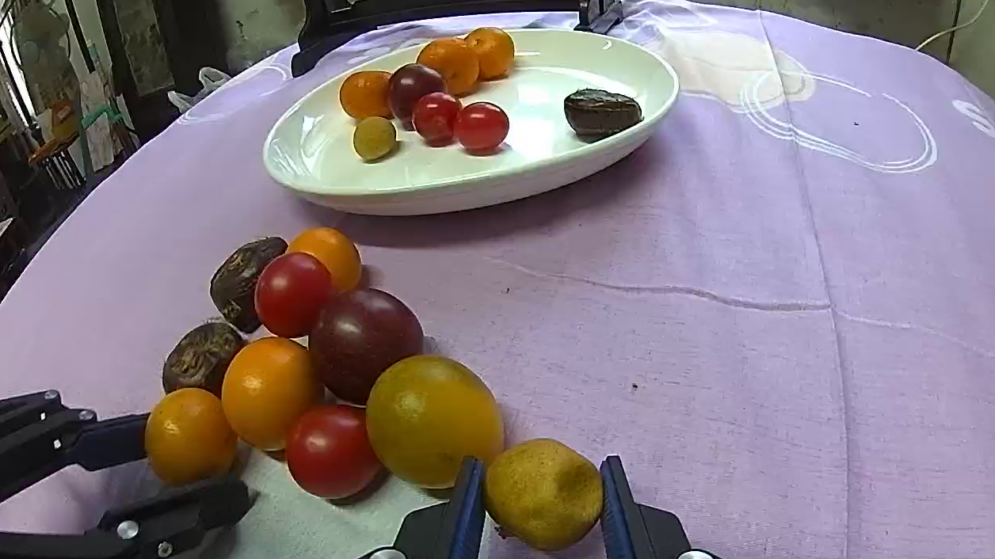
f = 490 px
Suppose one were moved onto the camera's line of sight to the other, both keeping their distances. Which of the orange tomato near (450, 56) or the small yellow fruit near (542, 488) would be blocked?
the orange tomato
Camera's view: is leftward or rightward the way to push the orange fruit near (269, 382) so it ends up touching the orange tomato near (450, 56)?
rightward
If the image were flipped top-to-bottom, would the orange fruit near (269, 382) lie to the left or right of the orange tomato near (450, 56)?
left
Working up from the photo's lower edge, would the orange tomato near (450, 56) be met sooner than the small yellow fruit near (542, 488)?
no
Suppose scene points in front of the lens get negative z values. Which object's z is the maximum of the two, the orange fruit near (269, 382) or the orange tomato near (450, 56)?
the orange fruit
